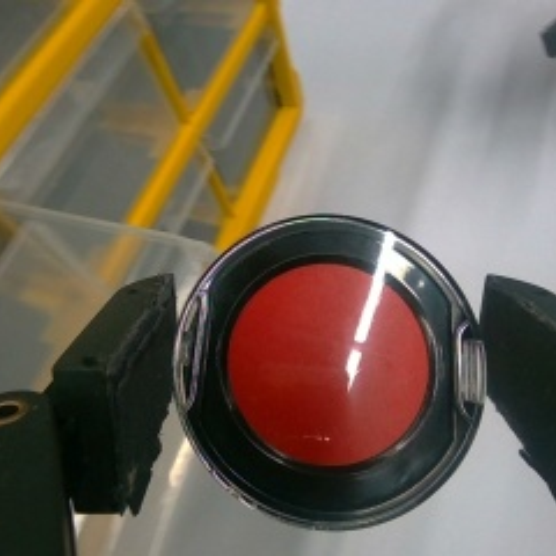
width check, the round red-centered disc vs 1 centimetre: is it wider
(yes/no) -> Yes.
Tell me how far into the scene the round red-centered disc sits, measured from the camera. Use centimeters. Answer in a sentence. -> Judging by eye, the round red-centered disc is 8.2 centimetres from the camera.
